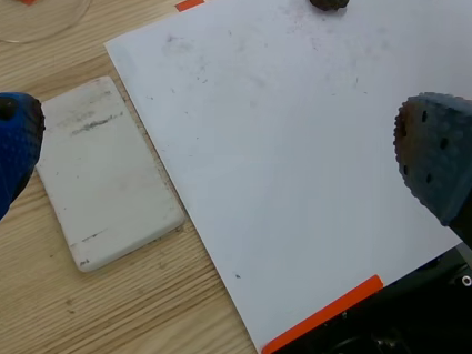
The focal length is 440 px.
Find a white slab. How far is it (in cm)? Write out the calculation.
Pixel: (107, 170)
Opposite edges: (59, 96), (135, 249)
Span in the image = √((135 − 59)² + (249 − 96)²) = 171 px
Actual span ≈ 10.4 cm
Depth = focal length × actual span ÷ span in the image = 440 × 10.4 ÷ 171 = 26.8 cm
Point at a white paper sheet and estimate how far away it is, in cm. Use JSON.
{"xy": [301, 132], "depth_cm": 27.1}
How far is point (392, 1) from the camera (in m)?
0.313
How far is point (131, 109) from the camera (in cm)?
27.9
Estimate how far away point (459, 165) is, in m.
0.086
